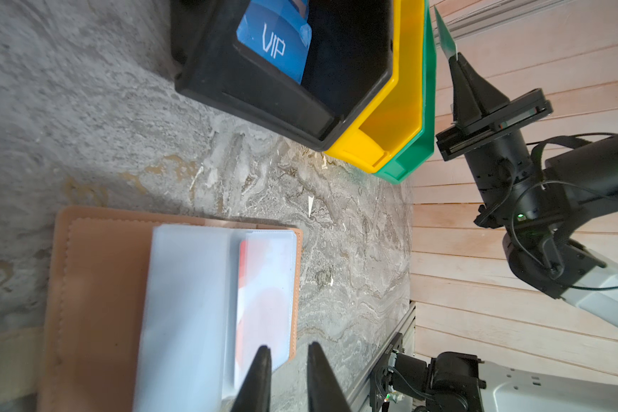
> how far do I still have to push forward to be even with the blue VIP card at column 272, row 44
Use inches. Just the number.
4.7
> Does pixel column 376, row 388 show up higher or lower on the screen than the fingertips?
lower
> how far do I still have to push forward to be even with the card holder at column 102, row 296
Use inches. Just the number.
0.4
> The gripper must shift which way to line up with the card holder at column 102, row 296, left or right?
left
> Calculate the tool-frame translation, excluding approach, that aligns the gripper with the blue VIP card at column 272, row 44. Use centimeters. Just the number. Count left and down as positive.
1.1, -11.2
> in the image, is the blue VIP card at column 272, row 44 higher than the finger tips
yes
